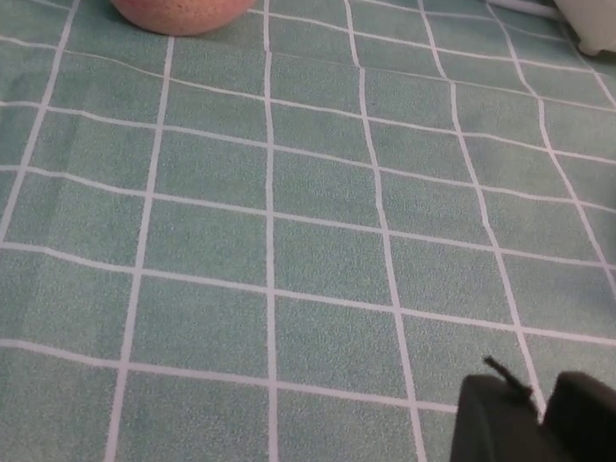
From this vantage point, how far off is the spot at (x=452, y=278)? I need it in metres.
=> 0.309m
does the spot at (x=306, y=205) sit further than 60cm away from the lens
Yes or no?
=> no
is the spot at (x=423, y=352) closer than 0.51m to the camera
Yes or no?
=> yes
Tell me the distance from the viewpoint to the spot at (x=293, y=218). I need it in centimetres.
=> 29.9cm
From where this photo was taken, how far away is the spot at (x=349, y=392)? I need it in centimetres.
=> 24.8cm
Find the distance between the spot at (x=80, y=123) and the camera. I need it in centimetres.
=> 29.2cm
